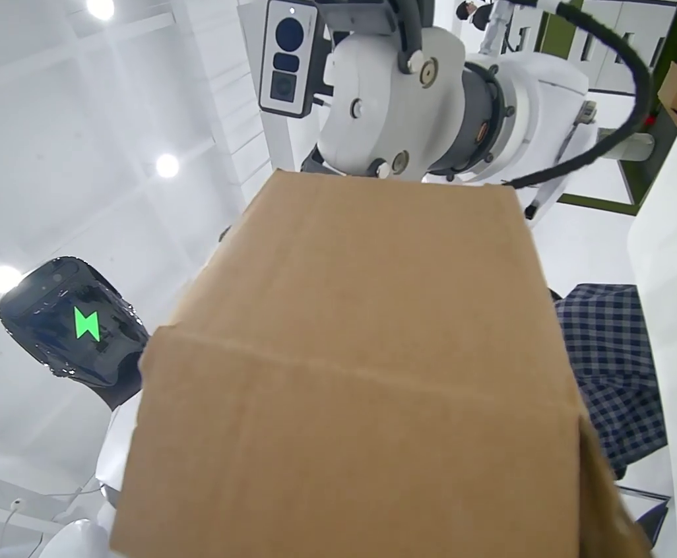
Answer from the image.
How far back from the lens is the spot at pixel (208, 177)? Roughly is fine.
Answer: Looks like 4.2 m.
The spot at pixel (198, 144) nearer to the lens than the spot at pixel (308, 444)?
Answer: no
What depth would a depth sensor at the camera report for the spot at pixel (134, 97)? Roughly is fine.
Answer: Close to 3.3 m.
